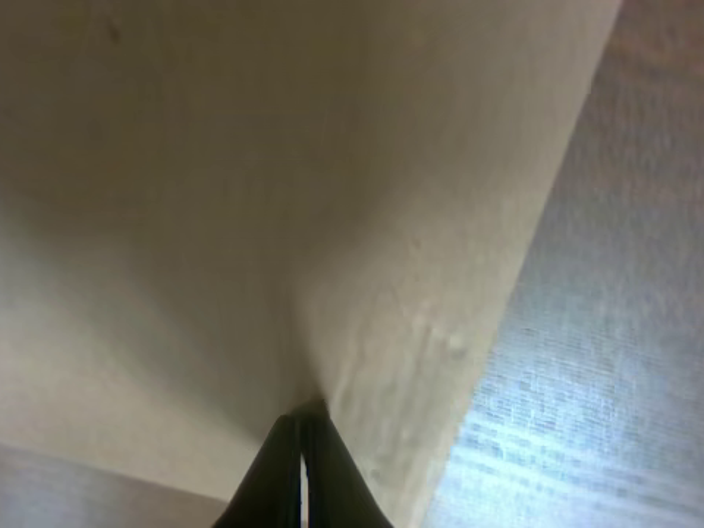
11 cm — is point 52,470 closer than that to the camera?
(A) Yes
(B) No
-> B
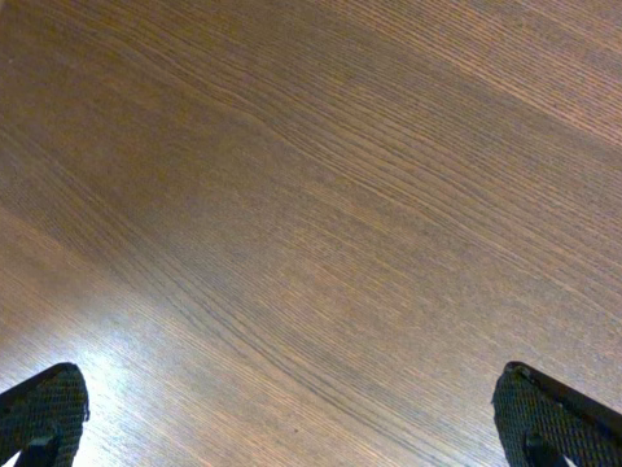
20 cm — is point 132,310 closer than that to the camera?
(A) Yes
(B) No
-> B
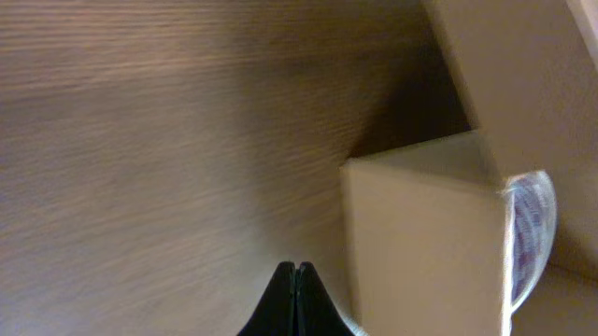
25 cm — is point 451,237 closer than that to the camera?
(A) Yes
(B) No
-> A
